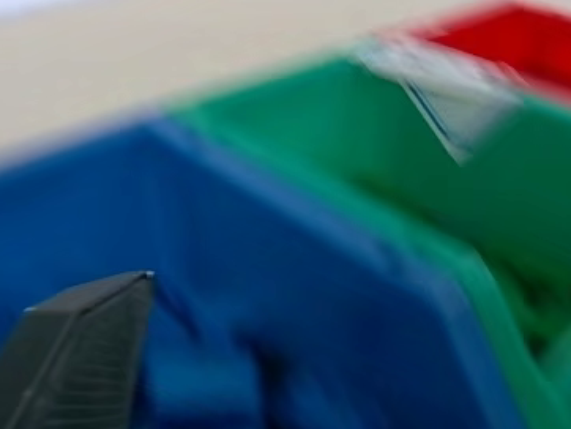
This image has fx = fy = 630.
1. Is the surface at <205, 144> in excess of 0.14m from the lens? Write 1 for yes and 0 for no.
1
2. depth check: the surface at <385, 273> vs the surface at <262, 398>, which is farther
surface at <262, 398>
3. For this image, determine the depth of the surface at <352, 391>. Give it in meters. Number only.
0.181
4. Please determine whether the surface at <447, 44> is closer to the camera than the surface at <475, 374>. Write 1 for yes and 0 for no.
0
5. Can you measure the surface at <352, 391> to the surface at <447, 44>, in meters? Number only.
0.229
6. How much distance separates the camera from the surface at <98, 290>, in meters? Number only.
0.089
